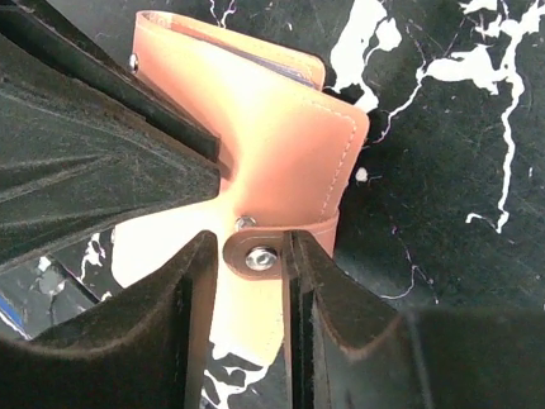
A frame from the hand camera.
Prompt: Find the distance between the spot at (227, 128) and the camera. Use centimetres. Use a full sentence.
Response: Measured from the camera, the spot at (227, 128) is 15.2 cm away.

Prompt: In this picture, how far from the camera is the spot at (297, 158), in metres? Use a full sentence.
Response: The z-distance from the camera to the spot at (297, 158) is 0.147 m.

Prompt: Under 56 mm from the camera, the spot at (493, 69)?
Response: No

